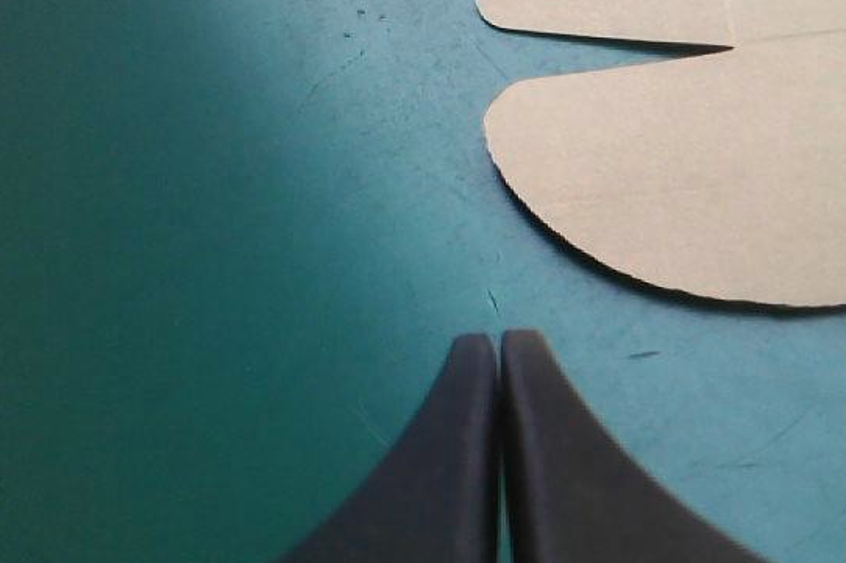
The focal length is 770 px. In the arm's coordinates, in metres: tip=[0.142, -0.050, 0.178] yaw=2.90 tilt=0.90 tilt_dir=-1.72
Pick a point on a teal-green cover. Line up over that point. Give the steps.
Teal-green cover: at (183, 244)
Going straight down, the gripper lands at: (544, 507)
Offset right in the image ≈ -0.132 m
Offset up in the image ≈ 0.099 m
Image right, in the arm's axes = (cos(yaw), sin(yaw)) = (cos(2.90), sin(2.90)) = (-0.971, 0.239)
Image up, in the arm's axes = (-sin(yaw), cos(yaw)) = (-0.239, -0.971)
Move = offset right * image right + offset up * image up = -0.132 * (-0.971, 0.239) + 0.099 * (-0.239, -0.971) = (0.105, -0.128) m
New position = tip + move = (0.142, -0.050) + (0.105, -0.128) = (0.247, -0.178) m
Length of the move = sqrt(0.105^2 + (-0.128)^2) = 0.166 m
Lined up before moving (within 0.02 m)? 0.166 >= 0.02, so no
